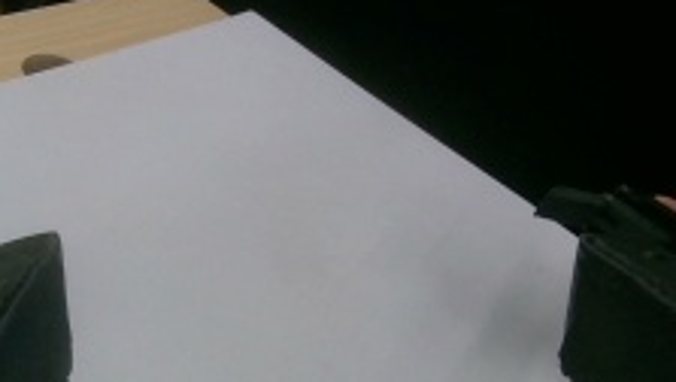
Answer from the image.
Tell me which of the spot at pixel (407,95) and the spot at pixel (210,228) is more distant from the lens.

spot at pixel (407,95)

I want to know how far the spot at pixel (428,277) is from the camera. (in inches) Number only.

19.8

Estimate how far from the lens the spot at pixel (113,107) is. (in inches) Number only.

19.4

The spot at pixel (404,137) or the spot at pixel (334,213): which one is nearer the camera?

spot at pixel (334,213)

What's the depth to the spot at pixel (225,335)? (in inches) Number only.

15.0

